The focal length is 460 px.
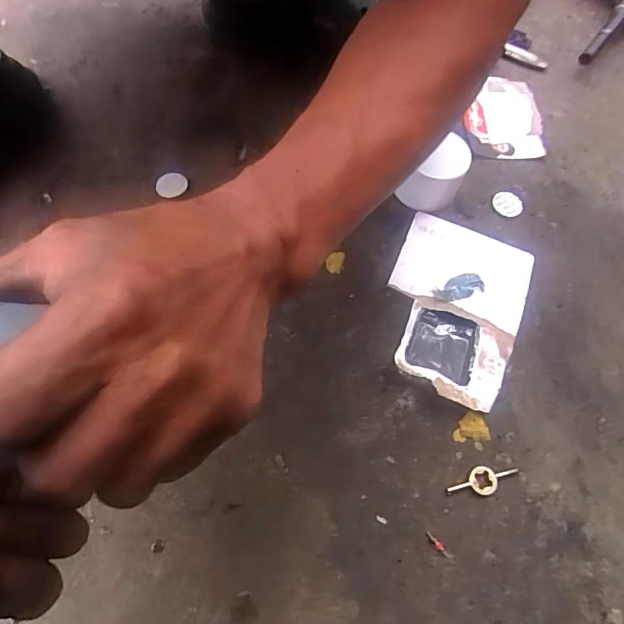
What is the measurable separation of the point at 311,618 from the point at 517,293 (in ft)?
0.92

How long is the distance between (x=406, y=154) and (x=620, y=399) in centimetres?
26.1

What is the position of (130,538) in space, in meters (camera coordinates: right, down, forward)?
(-0.114, 0.142, 0.289)

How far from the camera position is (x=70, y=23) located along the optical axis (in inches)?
19.85

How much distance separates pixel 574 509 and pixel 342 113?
0.952ft

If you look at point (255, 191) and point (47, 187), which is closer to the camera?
point (255, 191)

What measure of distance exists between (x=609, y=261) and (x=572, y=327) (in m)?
0.08

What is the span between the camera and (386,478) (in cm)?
31.2

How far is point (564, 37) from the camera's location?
536mm

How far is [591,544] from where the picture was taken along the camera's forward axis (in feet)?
0.97

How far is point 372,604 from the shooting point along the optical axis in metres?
0.28

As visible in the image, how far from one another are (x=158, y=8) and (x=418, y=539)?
1.947ft

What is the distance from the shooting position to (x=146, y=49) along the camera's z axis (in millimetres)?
489

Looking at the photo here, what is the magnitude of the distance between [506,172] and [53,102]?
440 mm

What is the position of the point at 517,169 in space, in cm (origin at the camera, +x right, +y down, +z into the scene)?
(19.9, -13.8, 44.5)

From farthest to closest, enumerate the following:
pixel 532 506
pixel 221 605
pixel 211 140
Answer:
pixel 211 140
pixel 532 506
pixel 221 605

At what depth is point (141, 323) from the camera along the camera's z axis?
0.13m

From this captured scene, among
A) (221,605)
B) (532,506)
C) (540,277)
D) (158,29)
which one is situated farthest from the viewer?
(158,29)

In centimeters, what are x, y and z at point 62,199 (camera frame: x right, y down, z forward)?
(-21.9, -9.9, 40.5)

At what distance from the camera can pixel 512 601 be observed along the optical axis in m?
0.28

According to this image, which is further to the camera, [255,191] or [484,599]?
[484,599]

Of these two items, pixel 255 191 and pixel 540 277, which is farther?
pixel 540 277

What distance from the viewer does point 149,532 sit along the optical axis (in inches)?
11.48
